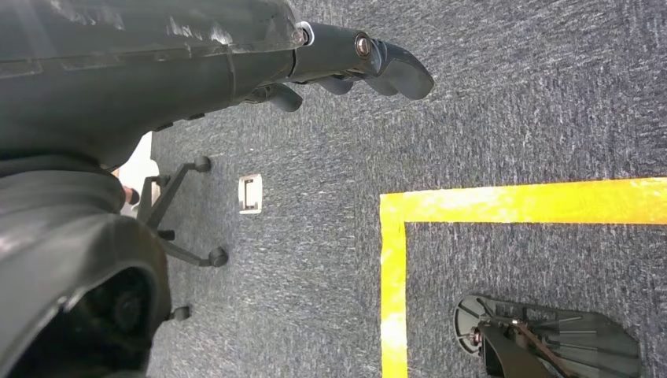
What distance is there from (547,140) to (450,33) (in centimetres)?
29.1

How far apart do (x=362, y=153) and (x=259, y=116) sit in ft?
1.339

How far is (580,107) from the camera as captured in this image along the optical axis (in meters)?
0.549

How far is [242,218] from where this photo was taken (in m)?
1.085

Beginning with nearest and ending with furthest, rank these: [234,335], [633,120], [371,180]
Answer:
1. [633,120]
2. [371,180]
3. [234,335]

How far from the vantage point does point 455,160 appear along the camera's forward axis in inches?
26.39

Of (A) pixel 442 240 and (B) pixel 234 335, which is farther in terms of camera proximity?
(B) pixel 234 335

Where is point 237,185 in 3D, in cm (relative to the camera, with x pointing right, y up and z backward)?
(-30.9, 1.9, -110.5)

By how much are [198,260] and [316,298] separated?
20.28 inches

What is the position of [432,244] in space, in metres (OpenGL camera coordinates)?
(0.200, -0.107, -0.689)

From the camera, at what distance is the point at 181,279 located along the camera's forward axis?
131.3cm

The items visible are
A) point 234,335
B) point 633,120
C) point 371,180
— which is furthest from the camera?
point 234,335

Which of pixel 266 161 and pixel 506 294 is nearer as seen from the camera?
pixel 506 294

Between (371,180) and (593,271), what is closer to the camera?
(593,271)

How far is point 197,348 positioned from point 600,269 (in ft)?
4.042

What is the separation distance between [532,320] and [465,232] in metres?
0.182

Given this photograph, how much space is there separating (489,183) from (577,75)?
0.223 meters

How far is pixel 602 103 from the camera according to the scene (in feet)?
1.744

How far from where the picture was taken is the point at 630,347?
0.490 metres

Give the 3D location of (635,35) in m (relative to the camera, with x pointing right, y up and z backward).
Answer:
(0.459, 0.236, -0.513)

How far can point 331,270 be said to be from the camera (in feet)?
2.803

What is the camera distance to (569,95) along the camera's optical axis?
559mm

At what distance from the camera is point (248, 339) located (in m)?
1.047
